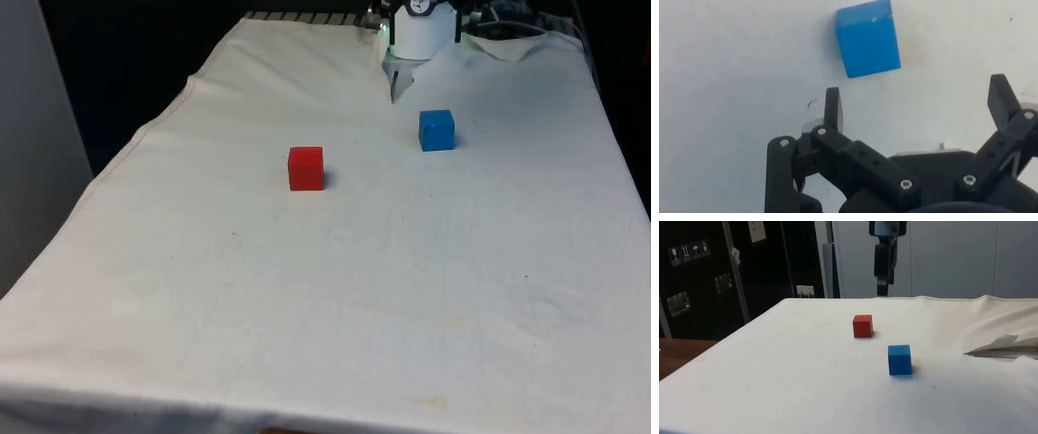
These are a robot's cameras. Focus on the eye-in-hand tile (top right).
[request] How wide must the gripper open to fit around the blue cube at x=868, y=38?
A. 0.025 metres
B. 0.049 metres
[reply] B.
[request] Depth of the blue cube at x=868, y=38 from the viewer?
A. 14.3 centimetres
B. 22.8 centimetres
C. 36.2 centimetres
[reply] C.
